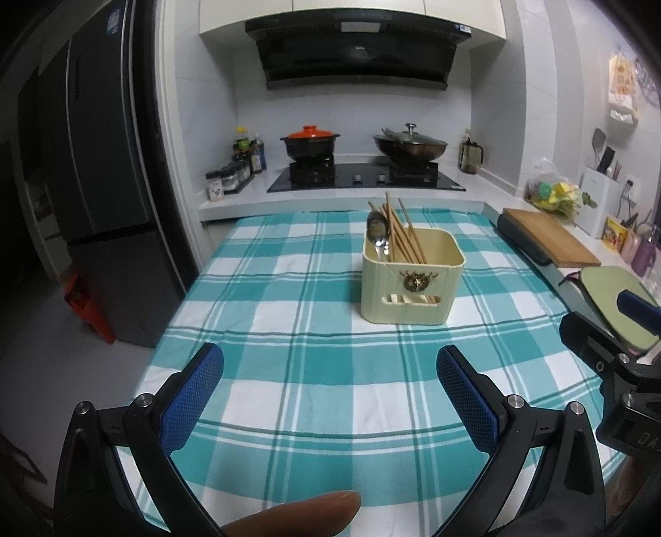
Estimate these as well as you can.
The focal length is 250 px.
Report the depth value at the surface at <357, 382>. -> 33.5 centimetres
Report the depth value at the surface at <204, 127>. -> 79.3 centimetres
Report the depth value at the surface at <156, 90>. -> 49.5 centimetres
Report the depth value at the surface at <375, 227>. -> 43.0 centimetres
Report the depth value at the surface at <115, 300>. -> 103.3 centimetres
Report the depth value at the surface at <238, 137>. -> 111.2 centimetres
